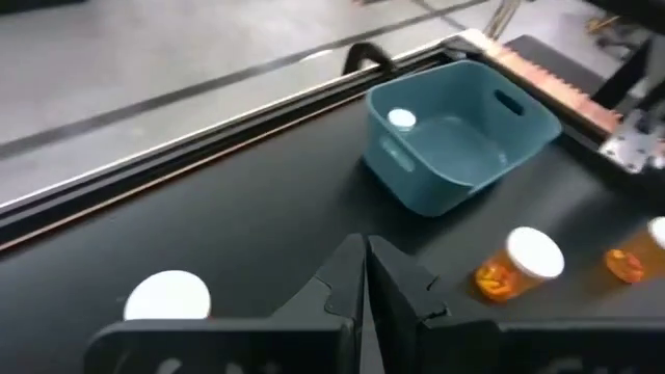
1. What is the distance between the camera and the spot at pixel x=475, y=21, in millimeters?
2610mm
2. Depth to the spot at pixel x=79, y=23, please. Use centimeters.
179.2cm
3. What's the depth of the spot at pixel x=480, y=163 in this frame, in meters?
0.416m
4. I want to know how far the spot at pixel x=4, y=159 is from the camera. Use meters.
1.242m
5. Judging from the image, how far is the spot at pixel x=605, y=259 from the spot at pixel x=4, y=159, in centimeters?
177.2cm
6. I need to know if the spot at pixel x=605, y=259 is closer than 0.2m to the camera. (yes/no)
no
